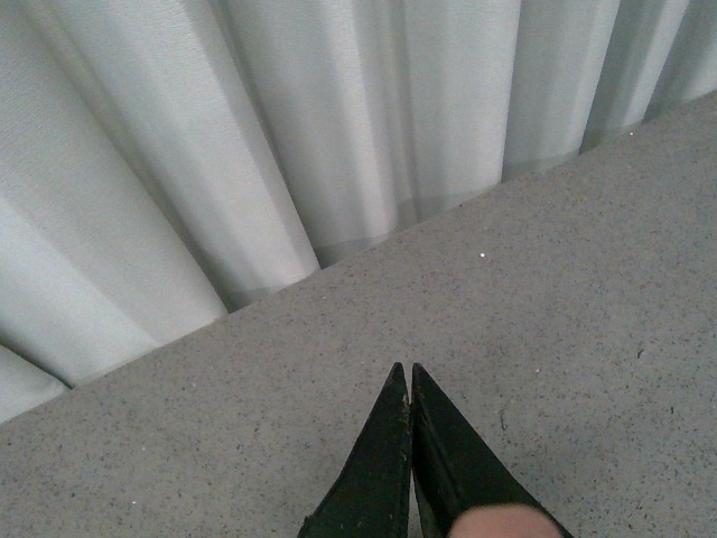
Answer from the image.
How much further away from here is the point at <642, 48> than the point at <492, 42> (inches)? Reply in plain English.
The point at <642, 48> is 4.0 inches farther back.

How much further away from here is the point at <615, 90> than the point at <196, 318> (inches)? Reply in plain English.
The point at <615, 90> is 3.7 inches farther back.

How much further away from here is the point at <546, 137> than the point at <662, 423> (inches)? Reply in plain English.
The point at <546, 137> is 8.3 inches farther back.

Distance from camera to the point at <597, 274>: does it exceed 30 inches? Yes or no?
No.

Please compute the straight-line distance between the point at <615, 90> and the point at <196, 318>. I need it in inches. Reply in plain English.
I get 21.6 inches.

Compute the norm of the vector from the point at <492, 42> to the point at <546, 137>. I need it in inches. Reply in plain English.
Looks like 7.5 inches.

